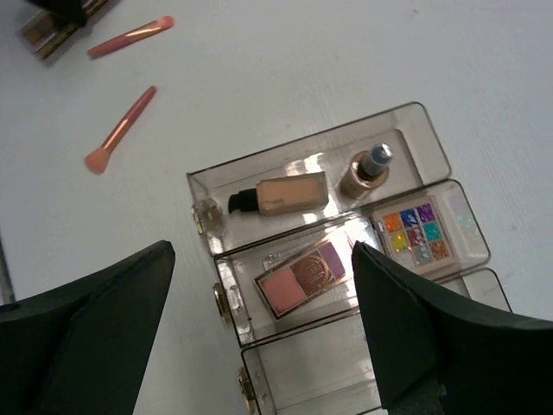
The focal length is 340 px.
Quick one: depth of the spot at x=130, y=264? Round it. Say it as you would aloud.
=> eleven centimetres
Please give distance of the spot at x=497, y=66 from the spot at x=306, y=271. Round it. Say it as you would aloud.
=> thirty-one centimetres
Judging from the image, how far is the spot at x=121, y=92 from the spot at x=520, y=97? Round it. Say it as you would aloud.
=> forty-five centimetres
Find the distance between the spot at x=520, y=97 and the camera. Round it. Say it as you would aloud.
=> thirty-seven centimetres
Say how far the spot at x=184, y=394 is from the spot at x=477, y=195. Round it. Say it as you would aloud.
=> thirty-six centimetres
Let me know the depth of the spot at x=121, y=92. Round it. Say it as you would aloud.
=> thirty-nine centimetres
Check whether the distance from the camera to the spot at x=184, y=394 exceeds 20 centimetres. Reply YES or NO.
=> YES
